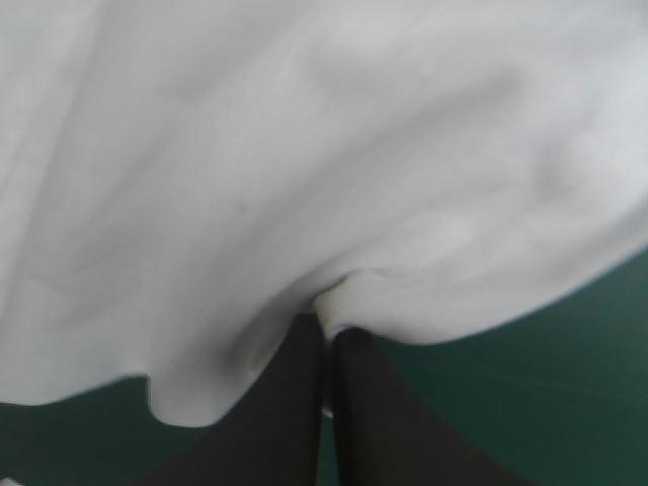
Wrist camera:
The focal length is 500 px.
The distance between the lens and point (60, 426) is 6.7in.
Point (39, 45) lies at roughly 4.1in from the camera.
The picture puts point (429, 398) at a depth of 5.3in.
